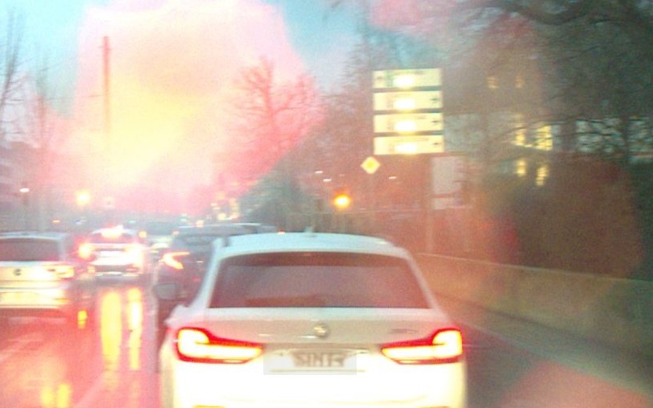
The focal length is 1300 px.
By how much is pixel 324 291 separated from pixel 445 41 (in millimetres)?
28217

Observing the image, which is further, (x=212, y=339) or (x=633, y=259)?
(x=633, y=259)

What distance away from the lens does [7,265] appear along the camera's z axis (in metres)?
18.8

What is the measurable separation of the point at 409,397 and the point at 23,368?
12.7 meters

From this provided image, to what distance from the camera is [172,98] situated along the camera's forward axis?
7072 mm

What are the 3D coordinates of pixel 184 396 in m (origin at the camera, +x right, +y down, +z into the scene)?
(-0.78, 1.01, 7.12)

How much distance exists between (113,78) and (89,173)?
4.32 metres

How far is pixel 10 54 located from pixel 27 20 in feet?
3.10

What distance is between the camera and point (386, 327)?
719cm

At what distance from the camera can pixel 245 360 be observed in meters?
7.18

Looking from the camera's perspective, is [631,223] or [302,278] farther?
[631,223]

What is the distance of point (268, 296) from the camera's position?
7.18m

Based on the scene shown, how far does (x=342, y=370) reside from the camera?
7171mm

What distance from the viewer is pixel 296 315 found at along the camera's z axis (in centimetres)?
718

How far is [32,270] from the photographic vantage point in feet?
61.9

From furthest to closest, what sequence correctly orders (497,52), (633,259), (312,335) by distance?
(497,52), (633,259), (312,335)

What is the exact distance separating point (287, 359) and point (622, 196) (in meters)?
13.4

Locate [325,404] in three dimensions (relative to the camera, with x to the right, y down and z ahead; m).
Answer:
(-0.01, 1.05, 7.15)

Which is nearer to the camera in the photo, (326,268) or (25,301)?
(326,268)

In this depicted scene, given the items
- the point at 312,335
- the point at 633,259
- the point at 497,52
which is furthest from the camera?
the point at 497,52

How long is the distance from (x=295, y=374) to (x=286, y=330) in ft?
0.77

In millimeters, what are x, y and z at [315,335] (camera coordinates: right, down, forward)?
(-66, 689, 7145)

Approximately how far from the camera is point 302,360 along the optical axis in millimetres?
7121
